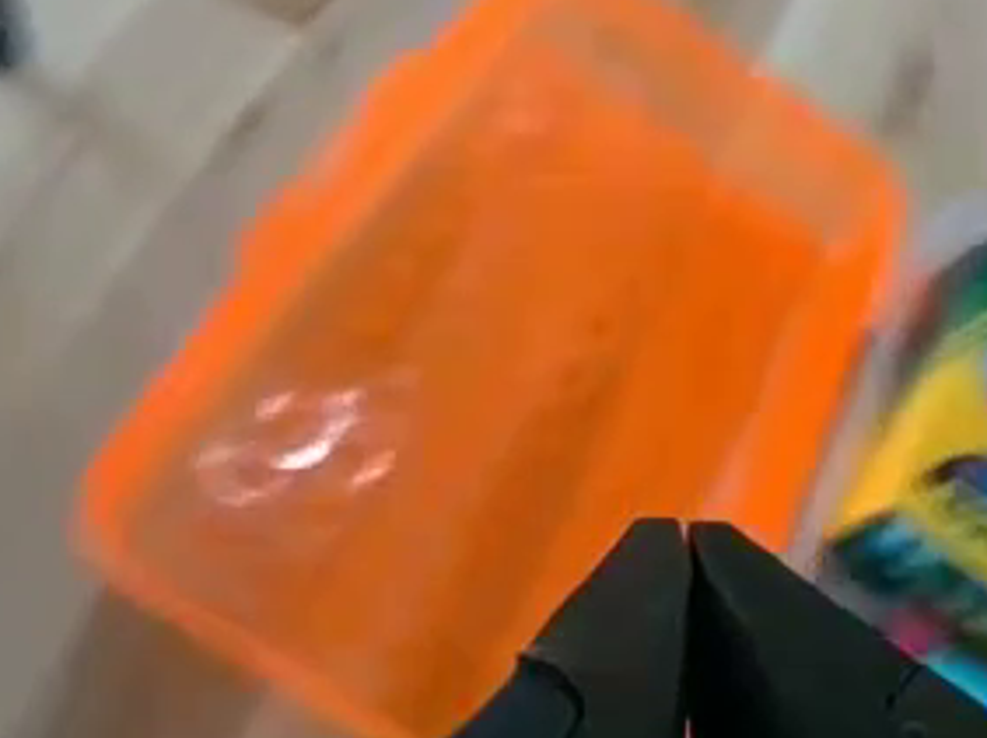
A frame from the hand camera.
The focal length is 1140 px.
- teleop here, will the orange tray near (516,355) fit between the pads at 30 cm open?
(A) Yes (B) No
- (A) Yes
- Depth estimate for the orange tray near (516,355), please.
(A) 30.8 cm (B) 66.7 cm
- (A) 30.8 cm
